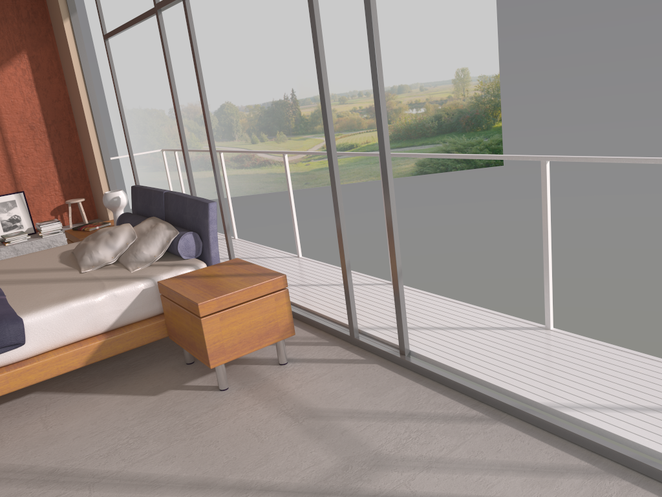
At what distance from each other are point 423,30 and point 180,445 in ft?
72.6

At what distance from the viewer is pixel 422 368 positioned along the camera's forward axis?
3.13m

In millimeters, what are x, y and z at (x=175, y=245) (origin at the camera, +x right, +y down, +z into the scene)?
(-1072, -20, 3951)

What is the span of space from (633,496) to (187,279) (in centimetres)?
255

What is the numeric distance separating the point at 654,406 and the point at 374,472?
125cm

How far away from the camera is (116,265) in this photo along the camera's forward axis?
4.06m

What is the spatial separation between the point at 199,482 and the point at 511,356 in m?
1.71

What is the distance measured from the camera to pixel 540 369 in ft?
9.58

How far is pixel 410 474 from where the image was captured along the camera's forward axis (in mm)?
2381

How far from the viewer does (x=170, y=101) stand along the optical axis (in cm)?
2362

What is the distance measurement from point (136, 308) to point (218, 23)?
70.5ft

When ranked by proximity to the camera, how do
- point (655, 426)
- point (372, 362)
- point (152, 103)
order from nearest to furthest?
point (655, 426) < point (372, 362) < point (152, 103)

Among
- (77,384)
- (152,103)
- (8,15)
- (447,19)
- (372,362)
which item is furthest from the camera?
(152,103)

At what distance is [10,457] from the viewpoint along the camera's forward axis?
2.89 metres

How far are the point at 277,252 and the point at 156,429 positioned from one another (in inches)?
115

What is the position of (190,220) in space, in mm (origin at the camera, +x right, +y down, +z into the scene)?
(-1016, -199, 4143)

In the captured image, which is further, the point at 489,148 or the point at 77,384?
the point at 489,148

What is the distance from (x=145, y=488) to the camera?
2510 mm

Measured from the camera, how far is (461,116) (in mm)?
23151

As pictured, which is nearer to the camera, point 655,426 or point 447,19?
point 655,426

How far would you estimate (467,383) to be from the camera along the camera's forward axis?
114 inches

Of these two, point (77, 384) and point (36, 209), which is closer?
point (77, 384)

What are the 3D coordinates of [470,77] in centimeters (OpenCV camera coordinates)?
(555, -678, 2273)
